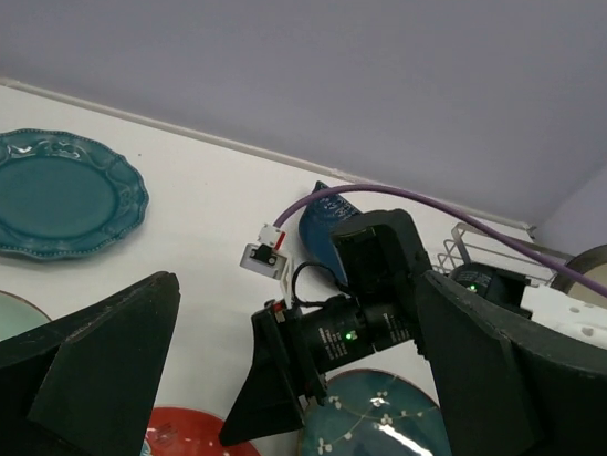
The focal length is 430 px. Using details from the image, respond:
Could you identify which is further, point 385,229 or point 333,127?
point 333,127

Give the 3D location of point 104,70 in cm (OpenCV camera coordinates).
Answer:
(-29.7, -23.5, 65.0)

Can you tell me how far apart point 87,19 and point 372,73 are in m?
0.42

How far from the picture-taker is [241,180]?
679mm

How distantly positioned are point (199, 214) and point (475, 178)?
59.8 cm

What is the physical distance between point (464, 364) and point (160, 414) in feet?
1.14

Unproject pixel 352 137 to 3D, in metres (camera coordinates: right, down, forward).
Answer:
(0.089, -0.165, 0.791)

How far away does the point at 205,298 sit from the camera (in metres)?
0.51

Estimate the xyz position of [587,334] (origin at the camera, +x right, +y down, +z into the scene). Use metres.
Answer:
(0.200, 0.075, 0.295)

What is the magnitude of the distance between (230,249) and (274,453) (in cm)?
25.5

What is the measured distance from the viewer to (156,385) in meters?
0.13

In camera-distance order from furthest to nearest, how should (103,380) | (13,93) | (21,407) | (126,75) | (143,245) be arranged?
(126,75)
(13,93)
(143,245)
(103,380)
(21,407)

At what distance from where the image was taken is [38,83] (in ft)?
2.14

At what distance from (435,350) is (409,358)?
1.562ft

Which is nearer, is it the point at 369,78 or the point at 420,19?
the point at 420,19

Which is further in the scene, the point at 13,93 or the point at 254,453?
the point at 13,93

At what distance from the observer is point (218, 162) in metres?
0.69

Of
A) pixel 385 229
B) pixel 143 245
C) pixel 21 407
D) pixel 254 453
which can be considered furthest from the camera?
pixel 143 245

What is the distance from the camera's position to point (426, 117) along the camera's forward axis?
0.78 metres

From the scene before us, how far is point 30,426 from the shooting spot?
0.244 ft

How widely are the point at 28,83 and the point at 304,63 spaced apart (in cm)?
41.3

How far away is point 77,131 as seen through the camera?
60.6cm

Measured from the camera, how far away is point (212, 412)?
0.42 m
